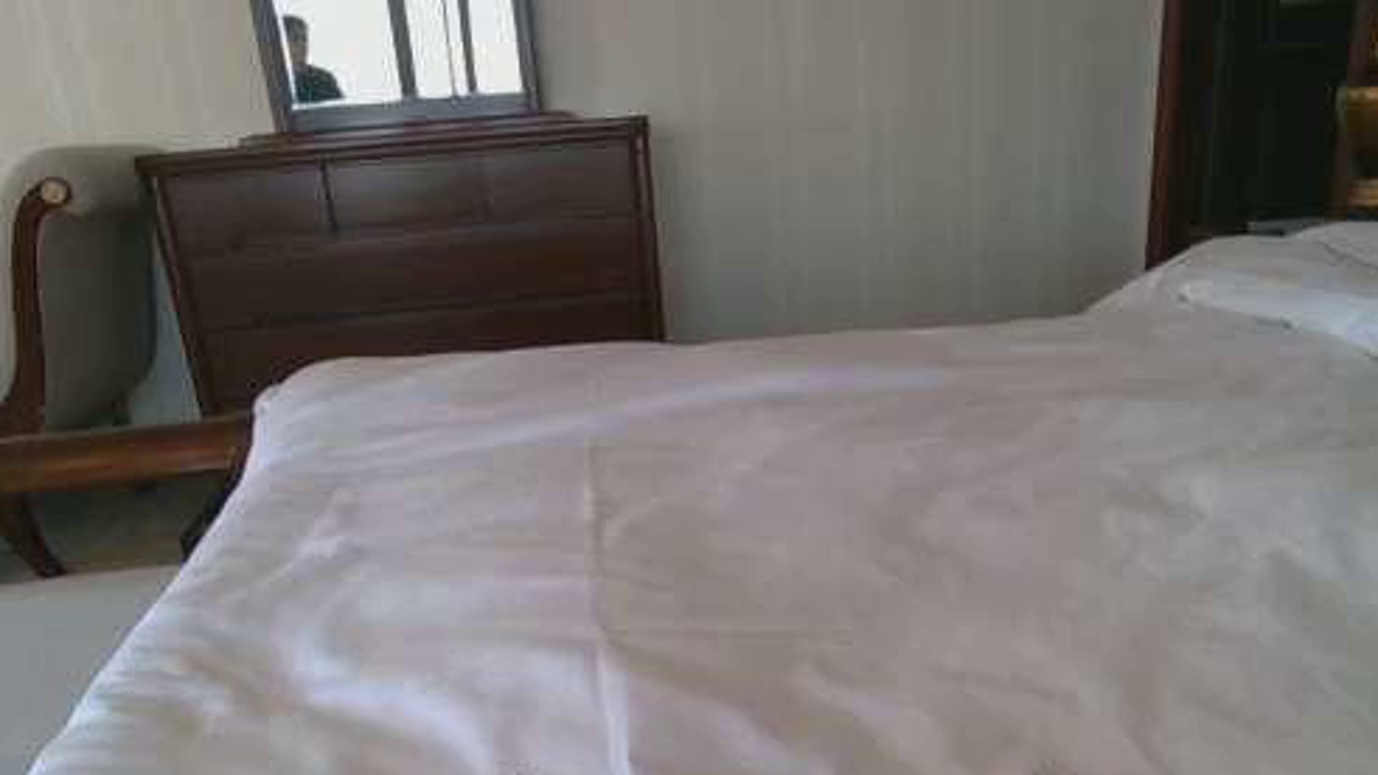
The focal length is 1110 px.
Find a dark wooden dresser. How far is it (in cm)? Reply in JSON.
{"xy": [489, 234], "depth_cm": 260.6}
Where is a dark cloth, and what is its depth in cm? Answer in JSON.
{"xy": [315, 85], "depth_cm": 281.7}
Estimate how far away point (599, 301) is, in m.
2.704
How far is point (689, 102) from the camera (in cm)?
302.7
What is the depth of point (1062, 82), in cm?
318.2
